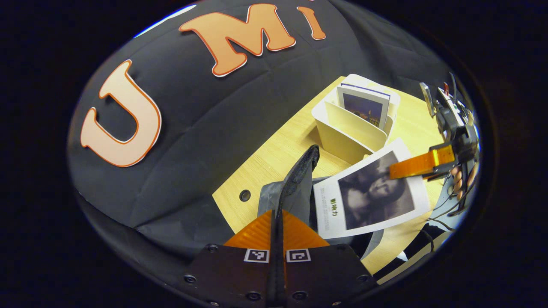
What's the depth to pixel (284, 256)?
(1) 2.5 in
(2) 1.2 in
(1) 2.5 in
Please determine how far apart pixel (171, 219) and the schoolbag seen at (295, 184) are.
(1) 92.4 in
(2) 41.2 in
(3) 61.7 in
(4) 27.5 in
(4) 27.5 in
in the picture how much farther away pixel (223, 217) is than pixel (320, 122)
(1) 24.9 in
(2) 3.0 in
(3) 6.1 in
(4) 12.3 in
(3) 6.1 in
Determine the distance from pixel (244, 105) to pixel (194, 164).
(1) 5.6 in
(2) 12.1 in
(3) 17.9 in
(4) 8.2 in
(2) 12.1 in
Which is closest to the camera between the schoolbag seen at (295, 184) and pixel (244, 105)?
(1) pixel (244, 105)
(2) the schoolbag seen at (295, 184)
(2) the schoolbag seen at (295, 184)
